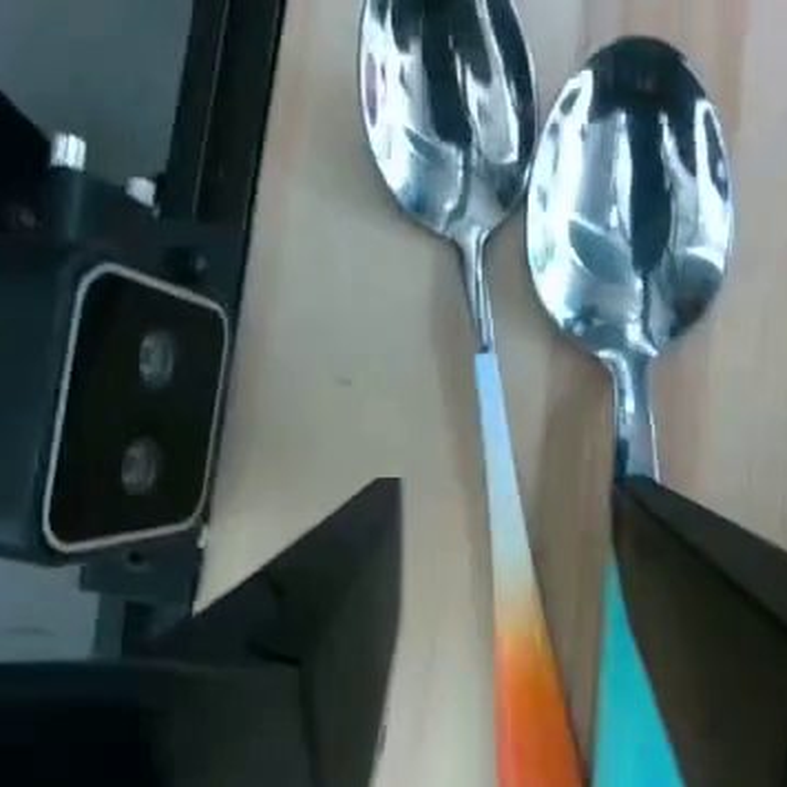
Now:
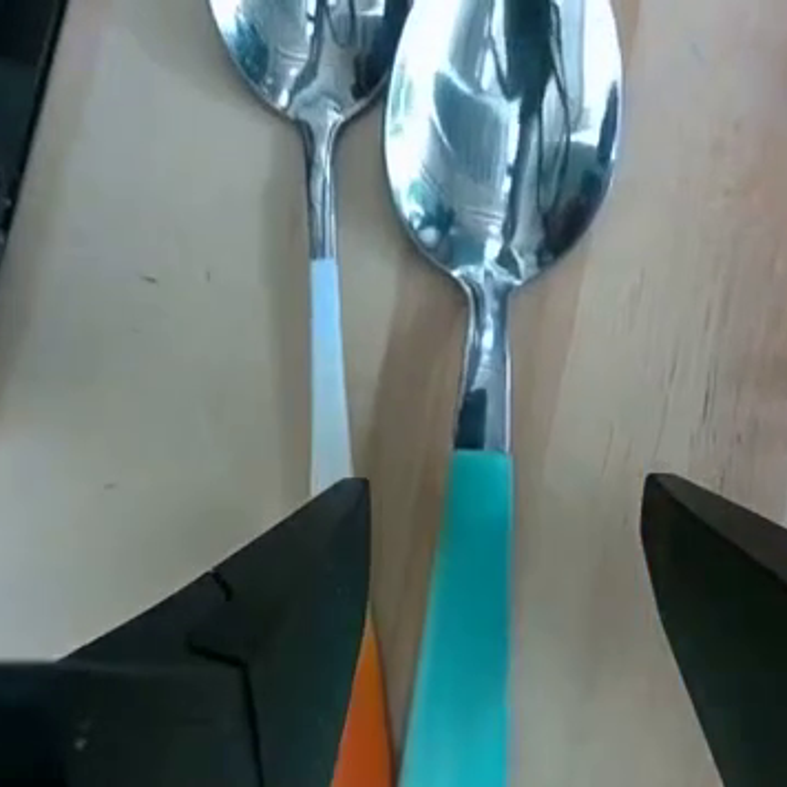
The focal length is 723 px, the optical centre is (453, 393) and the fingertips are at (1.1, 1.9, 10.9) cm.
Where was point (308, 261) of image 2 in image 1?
[472, 356]
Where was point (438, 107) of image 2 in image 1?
[576, 246]
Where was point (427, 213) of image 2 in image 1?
[575, 314]
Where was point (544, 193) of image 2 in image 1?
[672, 289]
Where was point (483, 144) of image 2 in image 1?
[616, 265]
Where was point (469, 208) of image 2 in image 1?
[608, 301]
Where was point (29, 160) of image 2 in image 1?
[243, 296]
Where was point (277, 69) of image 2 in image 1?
[435, 209]
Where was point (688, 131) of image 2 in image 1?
out of view
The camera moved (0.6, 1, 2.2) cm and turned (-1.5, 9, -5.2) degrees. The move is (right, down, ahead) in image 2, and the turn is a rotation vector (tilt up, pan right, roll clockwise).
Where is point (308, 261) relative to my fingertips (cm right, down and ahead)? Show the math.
Same point in image 1: (472, 356)
Lens distortion: small
Without the rotation = (472, 356) rotated by (1.5, -9, 5.2) degrees = (362, 333)
Disparity in y = 333 - 261 = 72 px
Pixels from centre = 333 - 393 = -60 px
Depth = (focal length * move down - pixels from centre * move ahead) / disparity = (723 * 1 - (-60) * 2.2) / 72 = (723 - (-132)) / 72 = 855 / 72 = 11.9 cm
Right of the camera = (x - centre x) * depth / focal length = (308 - 453) * 11.9 / 723 = -2.4 cm
Down from the camera = (y - centre y) * depth / focal length = (261 - 393) * 11.9 / 723 = -2.2 cm
Offset = (right, down, depth) - fingertips = (-2.4, -2.2, 11.9) - (1.1, 1.9, 10.9) = (-3.5, -4.1, 1.0) cm
Between the fingers? no
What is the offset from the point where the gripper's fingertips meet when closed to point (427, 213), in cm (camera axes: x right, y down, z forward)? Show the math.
Same point in image 1: (575, 314)
Lens distortion: small
Without the rotation = (575, 314) rotated by (1.5, -9, 5.2) degrees = (468, 302)
Disparity in y = 302 - 213 = 89 px
Pixels from centre = 302 - 393 = -91 px
Depth = (focal length * move down - pixels from centre * move ahead) / disparity = (723 * 1 - (-91) * 2.2) / 89 = (723 - (-200.2)) / 89 = 923.2 / 89 = 10.4 cm
Right of the camera = (x - centre x) * depth / focal length = (427 - 453) * 10.4 / 723 = -0.4 cm
Down from the camera = (y - centre y) * depth / focal length = (213 - 393) * 10.4 / 723 = -2.6 cm
Offset = (right, down, depth) - fingertips = (-0.4, -2.6, 10.4) - (1.1, 1.9, 10.9) = (-1.5, -4.5, -0.5) cm
Between the fingers? no
